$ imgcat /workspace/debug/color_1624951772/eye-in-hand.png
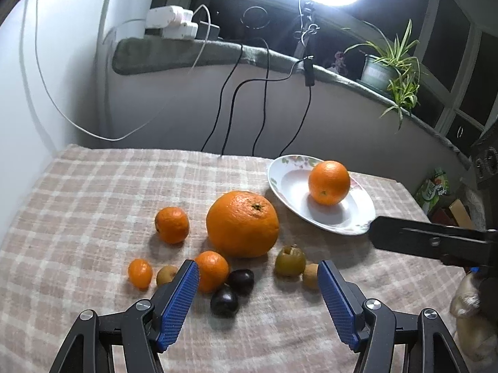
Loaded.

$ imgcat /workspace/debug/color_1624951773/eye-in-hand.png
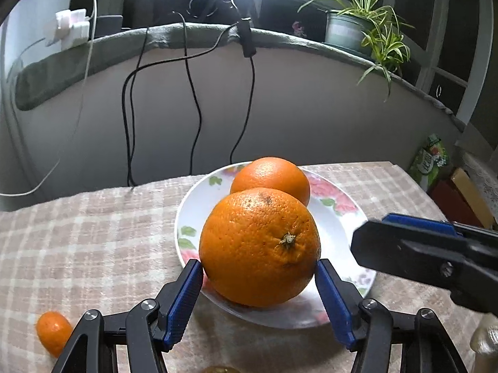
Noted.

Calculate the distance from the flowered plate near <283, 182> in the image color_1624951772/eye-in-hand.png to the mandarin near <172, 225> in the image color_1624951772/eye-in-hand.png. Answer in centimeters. about 18.0cm
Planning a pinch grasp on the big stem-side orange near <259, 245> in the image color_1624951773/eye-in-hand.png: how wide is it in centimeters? about 6.7cm
